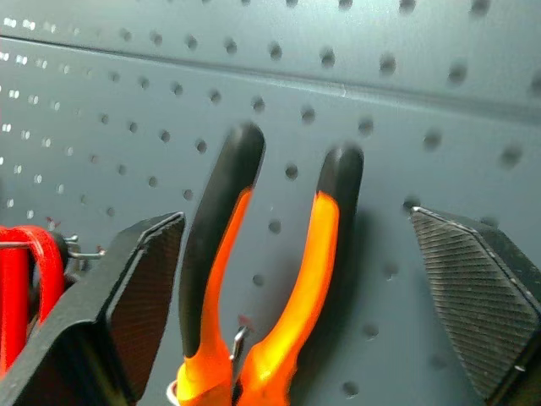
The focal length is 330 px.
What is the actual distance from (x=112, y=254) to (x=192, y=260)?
35 millimetres

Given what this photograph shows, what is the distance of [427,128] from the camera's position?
0.414 feet

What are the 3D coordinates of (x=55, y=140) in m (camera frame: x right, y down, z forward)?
(-0.141, -0.039, 0.217)

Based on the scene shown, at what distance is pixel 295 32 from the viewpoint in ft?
0.492

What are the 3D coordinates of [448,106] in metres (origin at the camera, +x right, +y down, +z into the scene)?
(0.068, -0.035, 0.124)

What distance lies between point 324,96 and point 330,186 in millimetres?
46

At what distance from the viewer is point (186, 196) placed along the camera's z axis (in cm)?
16.8

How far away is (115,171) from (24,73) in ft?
0.409

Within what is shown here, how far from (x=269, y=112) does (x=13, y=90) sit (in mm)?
212

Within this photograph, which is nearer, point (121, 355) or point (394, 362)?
point (121, 355)

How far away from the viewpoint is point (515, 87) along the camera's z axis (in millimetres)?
116

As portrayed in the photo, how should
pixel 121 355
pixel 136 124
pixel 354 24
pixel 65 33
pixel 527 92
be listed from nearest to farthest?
1. pixel 121 355
2. pixel 527 92
3. pixel 354 24
4. pixel 136 124
5. pixel 65 33

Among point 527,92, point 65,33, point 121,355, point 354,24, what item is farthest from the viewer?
point 65,33

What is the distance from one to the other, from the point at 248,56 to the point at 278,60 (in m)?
0.016

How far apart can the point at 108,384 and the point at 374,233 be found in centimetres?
10.1

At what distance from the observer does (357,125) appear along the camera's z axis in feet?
0.448

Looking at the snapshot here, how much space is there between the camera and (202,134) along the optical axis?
16.7 centimetres

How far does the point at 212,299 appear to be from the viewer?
10.7cm

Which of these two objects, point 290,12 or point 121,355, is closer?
point 121,355

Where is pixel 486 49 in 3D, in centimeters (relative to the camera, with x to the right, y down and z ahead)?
(7.9, -5.5, 11.9)

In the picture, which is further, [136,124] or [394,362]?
[136,124]

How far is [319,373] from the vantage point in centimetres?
13.4

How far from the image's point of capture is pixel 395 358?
4.83 inches
